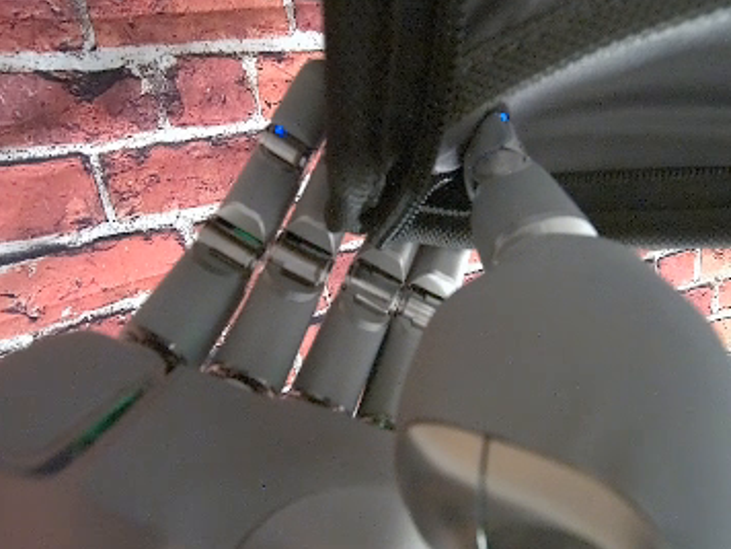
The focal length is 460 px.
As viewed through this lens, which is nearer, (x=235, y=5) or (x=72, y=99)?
(x=72, y=99)

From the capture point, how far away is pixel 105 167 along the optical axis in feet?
1.39

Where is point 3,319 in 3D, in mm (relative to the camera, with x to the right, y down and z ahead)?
(-308, 36, 394)

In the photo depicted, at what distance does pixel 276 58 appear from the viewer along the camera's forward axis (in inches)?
19.08

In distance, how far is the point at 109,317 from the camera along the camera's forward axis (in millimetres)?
443

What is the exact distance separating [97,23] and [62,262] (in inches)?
7.77

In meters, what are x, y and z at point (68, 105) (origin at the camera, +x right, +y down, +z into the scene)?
(-0.255, -0.134, 0.404)

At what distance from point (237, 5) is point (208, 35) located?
0.04 m

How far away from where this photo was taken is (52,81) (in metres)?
0.40

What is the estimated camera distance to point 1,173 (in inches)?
15.14

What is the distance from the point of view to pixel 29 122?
0.39 metres

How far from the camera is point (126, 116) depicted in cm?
42.6

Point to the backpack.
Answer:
[695, 46]

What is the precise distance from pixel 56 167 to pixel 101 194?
0.04m

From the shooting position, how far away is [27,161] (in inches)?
15.46

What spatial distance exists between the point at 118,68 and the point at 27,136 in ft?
0.30
